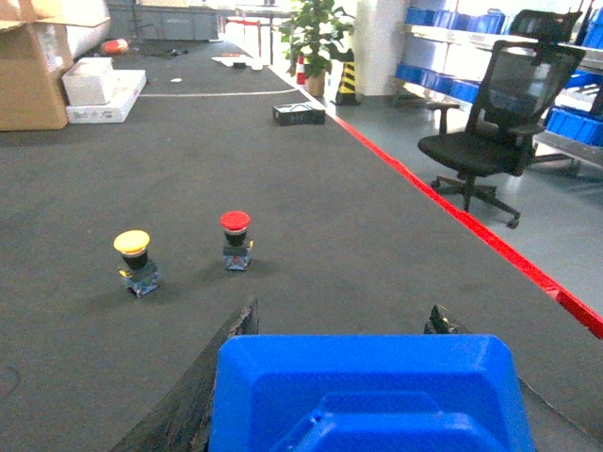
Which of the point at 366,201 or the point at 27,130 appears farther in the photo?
the point at 27,130

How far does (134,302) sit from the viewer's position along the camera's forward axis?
18.61 inches

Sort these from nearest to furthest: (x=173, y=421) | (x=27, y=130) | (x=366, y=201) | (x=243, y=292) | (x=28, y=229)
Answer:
(x=173, y=421)
(x=243, y=292)
(x=28, y=229)
(x=366, y=201)
(x=27, y=130)

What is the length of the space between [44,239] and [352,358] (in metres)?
0.666

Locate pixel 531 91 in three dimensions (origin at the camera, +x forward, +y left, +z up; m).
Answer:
(2.107, -1.229, 0.803)

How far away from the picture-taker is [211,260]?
553mm

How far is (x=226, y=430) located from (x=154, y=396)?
14.31 inches

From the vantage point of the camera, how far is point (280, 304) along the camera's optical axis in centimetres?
48.4

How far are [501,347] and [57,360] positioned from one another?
1.508 ft

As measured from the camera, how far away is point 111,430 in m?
0.339

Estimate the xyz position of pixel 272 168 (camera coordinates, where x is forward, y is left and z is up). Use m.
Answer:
(0.864, 0.086, 0.153)

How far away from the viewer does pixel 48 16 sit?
1.068 m

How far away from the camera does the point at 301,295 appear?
502mm

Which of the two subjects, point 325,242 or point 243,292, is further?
point 325,242

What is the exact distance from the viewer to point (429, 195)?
793mm

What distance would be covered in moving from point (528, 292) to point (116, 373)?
20.80 inches

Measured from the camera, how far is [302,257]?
0.575 meters

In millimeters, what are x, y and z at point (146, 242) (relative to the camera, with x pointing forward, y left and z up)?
(453, 196, -8)

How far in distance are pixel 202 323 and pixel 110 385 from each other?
0.111 m

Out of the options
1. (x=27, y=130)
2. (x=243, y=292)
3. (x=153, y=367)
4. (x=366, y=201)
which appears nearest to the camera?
(x=153, y=367)

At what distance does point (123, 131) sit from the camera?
1.020 m

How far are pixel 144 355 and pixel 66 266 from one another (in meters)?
0.219

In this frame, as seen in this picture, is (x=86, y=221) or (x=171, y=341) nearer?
(x=171, y=341)
